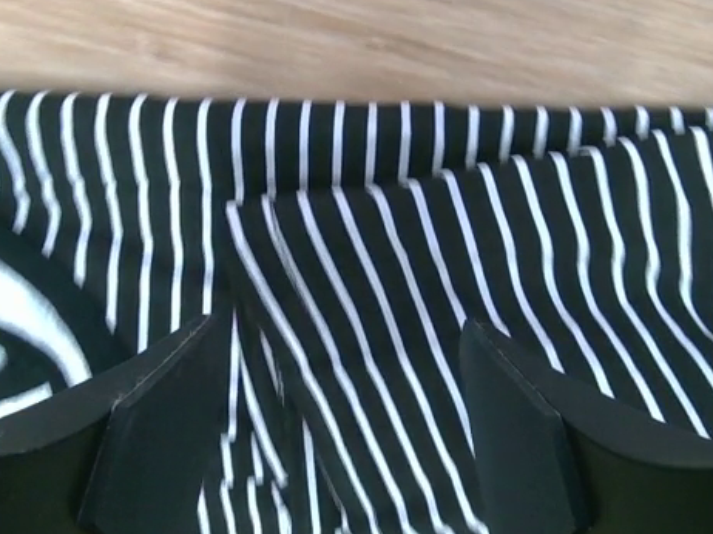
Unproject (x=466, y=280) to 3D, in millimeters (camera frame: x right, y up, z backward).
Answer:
(33, -4, -182)

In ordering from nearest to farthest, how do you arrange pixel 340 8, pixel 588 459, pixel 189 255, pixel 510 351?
pixel 588 459
pixel 510 351
pixel 340 8
pixel 189 255

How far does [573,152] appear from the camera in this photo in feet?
0.575

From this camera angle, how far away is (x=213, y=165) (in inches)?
7.09

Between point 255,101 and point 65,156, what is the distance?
0.200 ft

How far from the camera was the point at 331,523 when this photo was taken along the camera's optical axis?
0.673ft

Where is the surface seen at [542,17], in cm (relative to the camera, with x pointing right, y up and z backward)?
(5.2, 6.9, -16.7)

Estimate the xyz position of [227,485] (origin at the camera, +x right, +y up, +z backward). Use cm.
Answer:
(-4.4, -7.4, -20.6)

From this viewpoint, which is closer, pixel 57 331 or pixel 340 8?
pixel 340 8

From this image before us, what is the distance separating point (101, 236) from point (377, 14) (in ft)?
0.354

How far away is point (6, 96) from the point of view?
178 millimetres

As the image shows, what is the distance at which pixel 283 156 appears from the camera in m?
0.178

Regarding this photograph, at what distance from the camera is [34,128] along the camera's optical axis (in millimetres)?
179

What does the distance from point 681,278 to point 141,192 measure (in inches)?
6.54

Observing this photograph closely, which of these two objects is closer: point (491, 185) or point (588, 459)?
point (588, 459)

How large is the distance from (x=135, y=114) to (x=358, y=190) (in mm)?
70

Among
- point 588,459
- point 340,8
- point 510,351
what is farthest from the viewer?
point 340,8

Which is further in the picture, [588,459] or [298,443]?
[298,443]

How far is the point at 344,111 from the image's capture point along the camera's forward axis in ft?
0.573

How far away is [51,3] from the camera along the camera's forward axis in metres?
0.171

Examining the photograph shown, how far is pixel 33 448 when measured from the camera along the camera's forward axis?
64mm

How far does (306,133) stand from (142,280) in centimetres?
7.0

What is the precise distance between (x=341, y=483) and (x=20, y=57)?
6.44 inches
